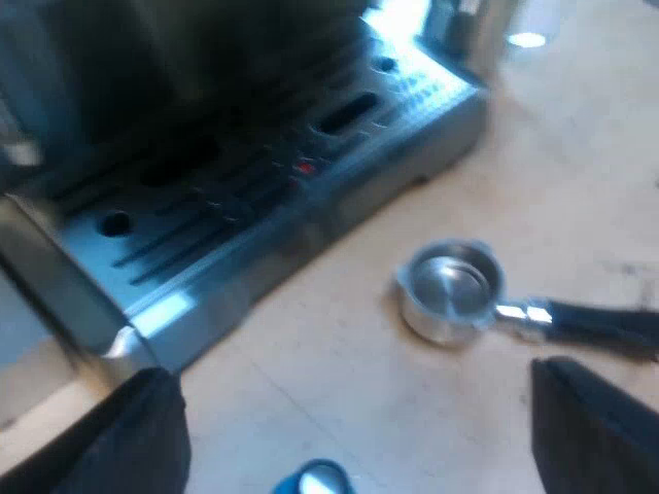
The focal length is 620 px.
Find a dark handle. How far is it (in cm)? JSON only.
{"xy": [628, 331], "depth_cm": 37.5}
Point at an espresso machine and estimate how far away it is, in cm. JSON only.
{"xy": [196, 144], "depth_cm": 39.3}
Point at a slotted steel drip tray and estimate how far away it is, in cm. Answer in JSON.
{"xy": [181, 226], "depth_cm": 35.3}
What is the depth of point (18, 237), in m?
0.345
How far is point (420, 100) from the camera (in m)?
0.432
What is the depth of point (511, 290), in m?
0.414
